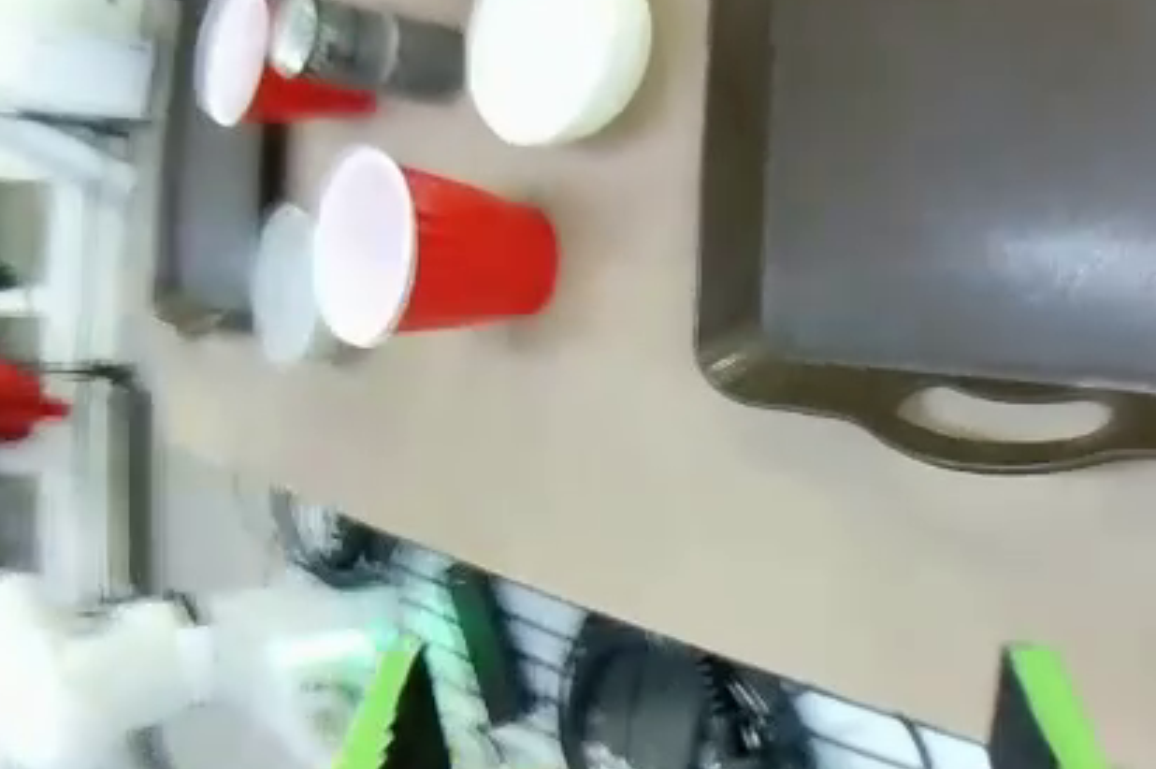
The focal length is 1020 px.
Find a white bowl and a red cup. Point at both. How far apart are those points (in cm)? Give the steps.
White bowl: pixel (562, 15), depth ≈ 48.2 cm
Red cup: pixel (419, 248), depth ≈ 46.9 cm
Difference in the image plane ≈ 13.5 cm
Depth difference = 48.2 - 46.9 = 1.3 cm
Straight-line distance = sqrt(difference in the image plane^2 + depth difference^2) = sqrt(13.5^2 + 1.3^2) = 13.6 cm
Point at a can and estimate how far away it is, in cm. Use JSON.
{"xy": [332, 43], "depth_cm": 53.3}
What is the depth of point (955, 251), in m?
0.387
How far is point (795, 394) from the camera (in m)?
0.416
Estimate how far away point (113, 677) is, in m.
0.776
